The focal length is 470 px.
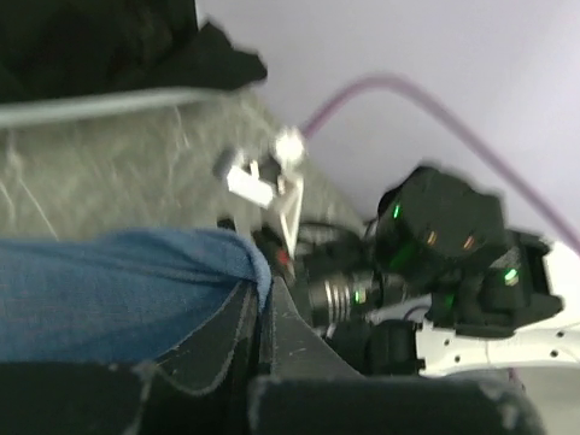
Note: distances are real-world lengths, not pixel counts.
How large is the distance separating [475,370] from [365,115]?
1.304 feet

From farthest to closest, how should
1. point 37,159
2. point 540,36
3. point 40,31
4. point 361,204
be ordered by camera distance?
point 361,204, point 540,36, point 37,159, point 40,31

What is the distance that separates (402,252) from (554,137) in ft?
1.573

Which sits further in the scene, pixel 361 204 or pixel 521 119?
pixel 361 204

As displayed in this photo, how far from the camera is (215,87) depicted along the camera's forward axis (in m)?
0.540

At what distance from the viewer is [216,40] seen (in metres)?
0.555

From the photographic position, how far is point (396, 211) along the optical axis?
0.897ft

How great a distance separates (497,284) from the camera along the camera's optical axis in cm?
33.0

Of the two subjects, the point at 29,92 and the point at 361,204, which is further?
the point at 361,204

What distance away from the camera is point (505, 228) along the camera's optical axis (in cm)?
27.8

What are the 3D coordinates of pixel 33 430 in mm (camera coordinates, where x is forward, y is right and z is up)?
(31, -17, -14)

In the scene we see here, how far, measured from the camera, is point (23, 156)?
48.0cm

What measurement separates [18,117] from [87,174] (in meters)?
0.140

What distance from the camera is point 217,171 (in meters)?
0.302

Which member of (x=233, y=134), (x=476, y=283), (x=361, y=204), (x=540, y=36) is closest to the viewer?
(x=476, y=283)

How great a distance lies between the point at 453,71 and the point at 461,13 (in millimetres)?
75

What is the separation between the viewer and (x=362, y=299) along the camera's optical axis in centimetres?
32.2

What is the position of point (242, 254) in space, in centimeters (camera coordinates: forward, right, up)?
(15.1, -1.5, -1.2)

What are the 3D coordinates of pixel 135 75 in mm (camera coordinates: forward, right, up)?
(494, -161, 148)

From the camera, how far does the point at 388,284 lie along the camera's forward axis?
12.82 inches

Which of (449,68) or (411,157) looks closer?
(449,68)

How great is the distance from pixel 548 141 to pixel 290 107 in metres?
0.384

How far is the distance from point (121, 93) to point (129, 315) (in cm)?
36.2
